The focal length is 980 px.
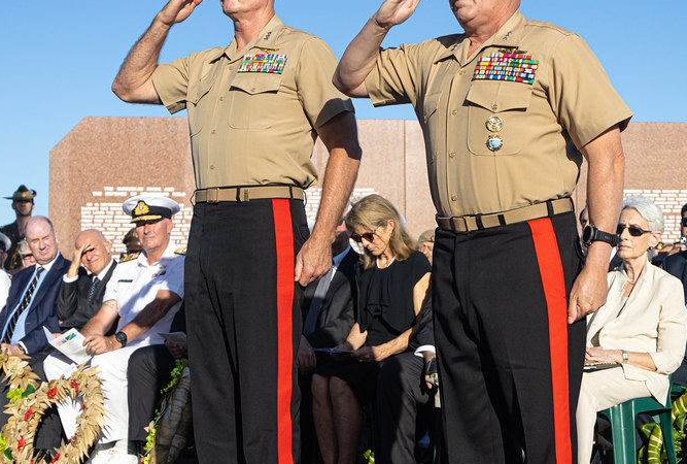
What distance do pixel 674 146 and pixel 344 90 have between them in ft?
45.4

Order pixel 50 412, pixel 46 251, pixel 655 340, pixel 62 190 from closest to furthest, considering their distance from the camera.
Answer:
pixel 655 340, pixel 50 412, pixel 46 251, pixel 62 190

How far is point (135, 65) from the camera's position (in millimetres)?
3749

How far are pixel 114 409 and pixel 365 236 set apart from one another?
1.75 m

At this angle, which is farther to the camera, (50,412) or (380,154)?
(380,154)

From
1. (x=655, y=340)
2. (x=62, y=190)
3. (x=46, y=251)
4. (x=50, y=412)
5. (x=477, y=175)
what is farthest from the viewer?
(x=62, y=190)

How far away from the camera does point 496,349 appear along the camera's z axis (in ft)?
9.18

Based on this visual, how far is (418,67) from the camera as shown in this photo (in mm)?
3135

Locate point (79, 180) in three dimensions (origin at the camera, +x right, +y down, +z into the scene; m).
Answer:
(-3.99, -0.77, 14.86)

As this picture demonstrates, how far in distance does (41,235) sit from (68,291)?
24.5 inches

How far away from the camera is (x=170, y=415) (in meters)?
5.30

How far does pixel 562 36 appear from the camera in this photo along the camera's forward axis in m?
2.86

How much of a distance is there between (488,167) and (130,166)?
12.8m

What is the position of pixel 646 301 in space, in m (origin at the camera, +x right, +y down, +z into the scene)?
(1.49, 0.34, 4.82)

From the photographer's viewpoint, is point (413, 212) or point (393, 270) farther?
point (413, 212)

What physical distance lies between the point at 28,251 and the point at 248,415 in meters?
7.08

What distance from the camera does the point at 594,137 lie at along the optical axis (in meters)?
2.76

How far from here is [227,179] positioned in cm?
345

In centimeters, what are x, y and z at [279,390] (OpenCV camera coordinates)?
(-22, 54, 339)

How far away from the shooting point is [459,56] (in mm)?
2999

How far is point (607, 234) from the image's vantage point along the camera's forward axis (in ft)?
9.05

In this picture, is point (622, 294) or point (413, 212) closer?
point (622, 294)

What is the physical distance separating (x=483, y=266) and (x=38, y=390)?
3.86 metres
